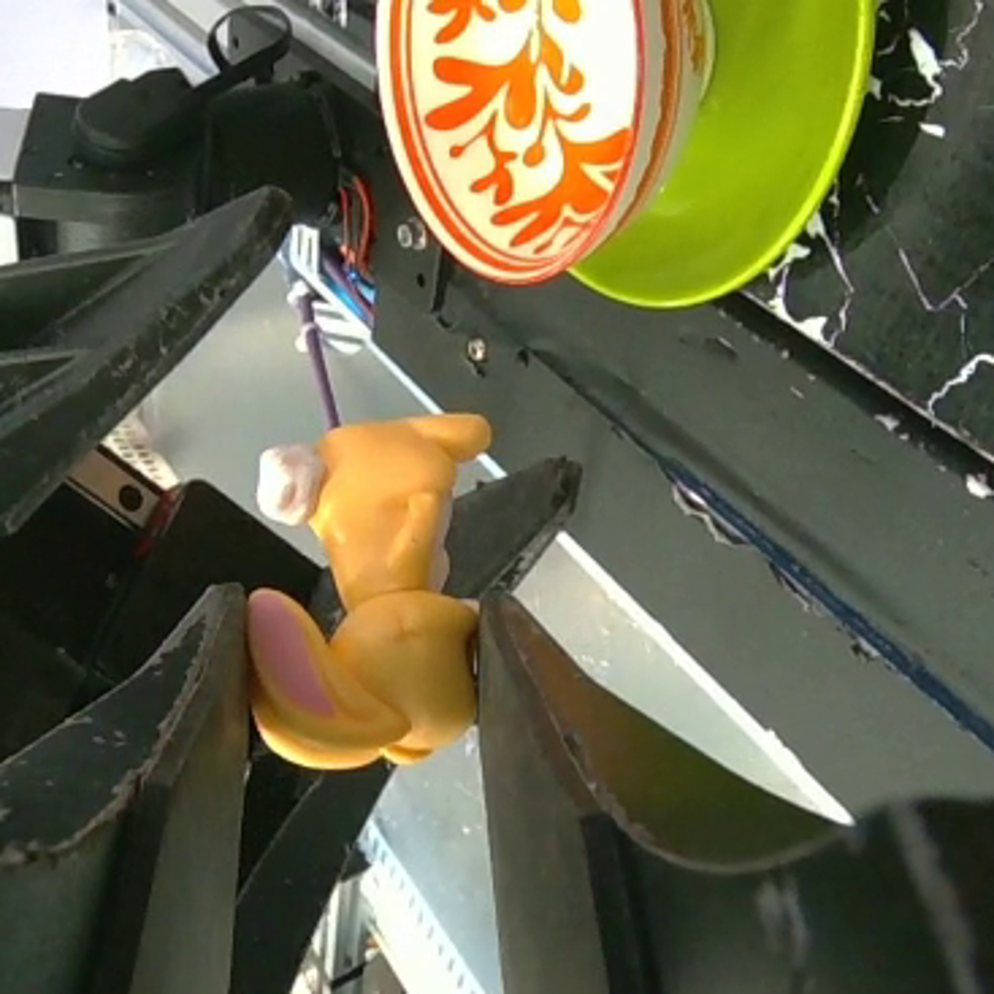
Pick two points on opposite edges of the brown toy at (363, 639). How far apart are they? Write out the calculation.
Physical size ~ 4.8 cm
Endpoints: (357, 764), (374, 423)
Size in the image = sqrt((374 - 357)**2 + (764 - 423)**2) = 341 px
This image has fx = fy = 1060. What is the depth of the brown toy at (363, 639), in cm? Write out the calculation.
Depth = focal length * physical size / size in the image = 1060 * 4.8 / 341 = 14.9 cm
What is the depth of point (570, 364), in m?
0.383
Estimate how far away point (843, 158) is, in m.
0.248
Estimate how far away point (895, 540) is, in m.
0.284
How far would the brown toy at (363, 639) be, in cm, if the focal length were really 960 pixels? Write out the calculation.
Depth = focal length * physical size / size in the image = 960 * 4.8 / 341 = 13.5 cm
